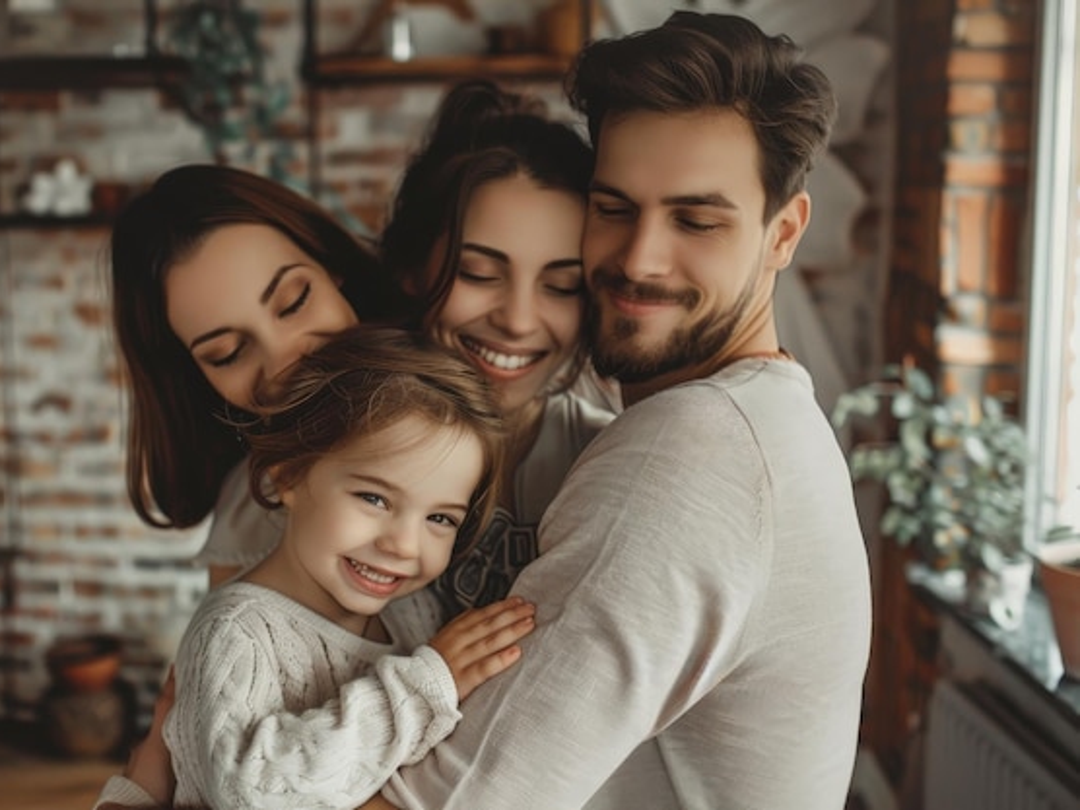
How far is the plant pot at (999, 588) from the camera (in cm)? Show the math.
Opposite edges: (1005, 561), (1005, 630)
True size ≈ 15.6 cm
Size in pixels = 630 − 561 = 69 px
Focal length ≈ 1140 px
Depth = focal length × true size / size in pixels = 1140 × 15.6 / 69 = 257.7 cm
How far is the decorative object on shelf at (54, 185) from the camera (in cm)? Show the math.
Opposite edges: (23, 201), (91, 201)
True size ≈ 25.4 cm
Size in pixels = 91 − 23 = 68 px
Depth = focal length × true size / size in pixels = 1140 × 25.4 / 68 = 425.8 cm
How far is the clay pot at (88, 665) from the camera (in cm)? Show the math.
Opposite edges: (46, 660), (121, 660)
True size ≈ 27.9 cm
Size in pixels = 121 − 46 = 75 px
Depth = focal length × true size / size in pixels = 1140 × 27.9 / 75 = 424.1 cm
